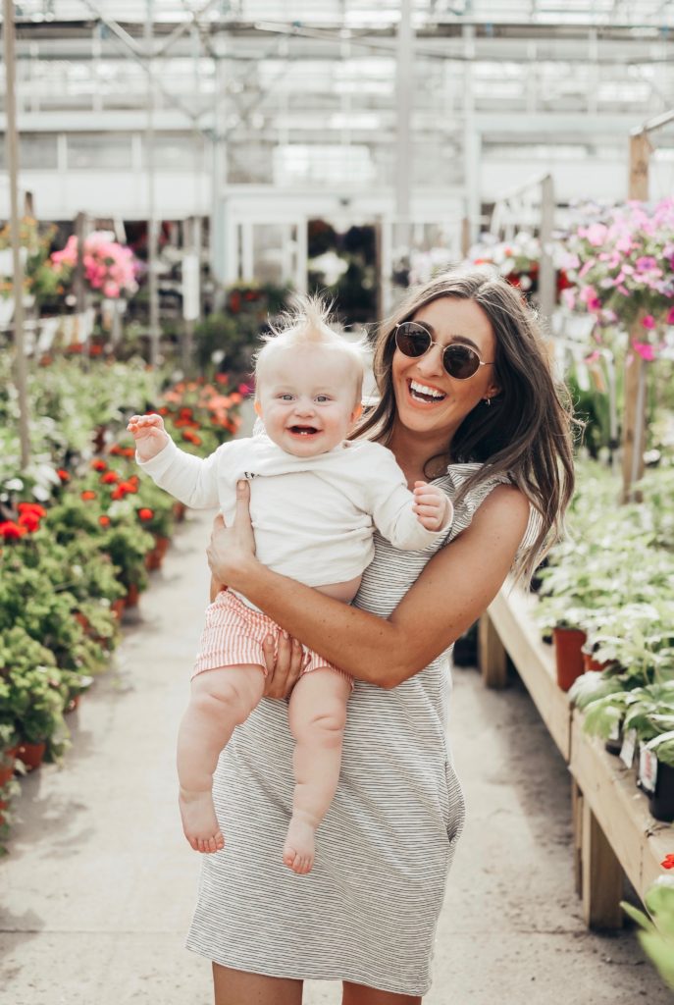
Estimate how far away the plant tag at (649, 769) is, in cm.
231.4
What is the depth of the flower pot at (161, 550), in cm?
643.4
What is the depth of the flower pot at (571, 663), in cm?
313.9
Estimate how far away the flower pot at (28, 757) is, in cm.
371.7
